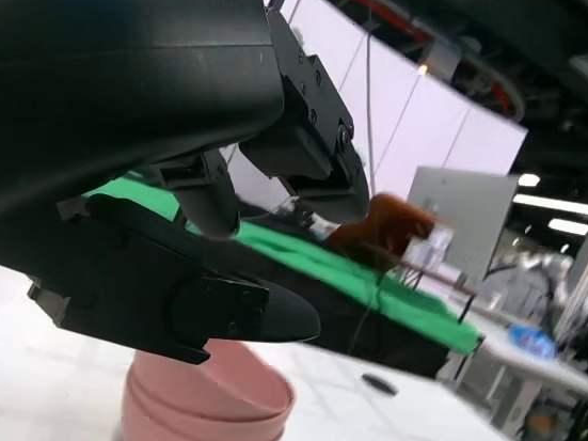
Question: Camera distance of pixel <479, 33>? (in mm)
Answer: Roughly 3542 mm.

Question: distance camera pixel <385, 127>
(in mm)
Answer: 2161 mm, roughly.

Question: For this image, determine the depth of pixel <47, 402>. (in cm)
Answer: It's roughly 31.3 cm from the lens.

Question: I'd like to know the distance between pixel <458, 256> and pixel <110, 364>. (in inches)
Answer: It's about 49.2 in.

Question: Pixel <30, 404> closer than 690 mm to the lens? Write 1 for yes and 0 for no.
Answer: 1

